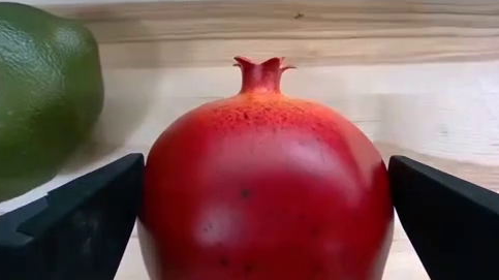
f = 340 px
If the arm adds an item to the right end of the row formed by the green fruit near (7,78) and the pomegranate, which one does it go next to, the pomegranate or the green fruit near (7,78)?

The pomegranate.

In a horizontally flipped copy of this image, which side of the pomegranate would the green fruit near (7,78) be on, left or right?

Right.

